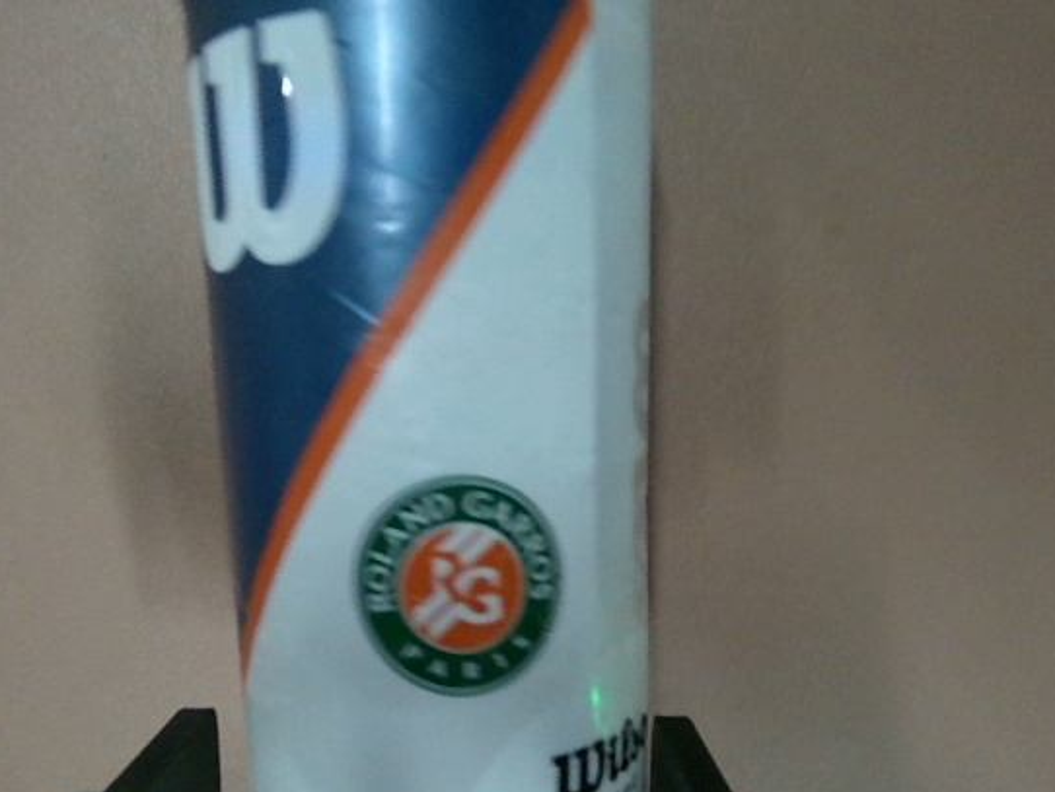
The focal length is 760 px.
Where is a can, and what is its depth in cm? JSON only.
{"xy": [423, 166], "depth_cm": 9.3}
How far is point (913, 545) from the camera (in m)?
0.179
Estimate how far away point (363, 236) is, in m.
0.094
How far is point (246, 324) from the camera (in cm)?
10.2
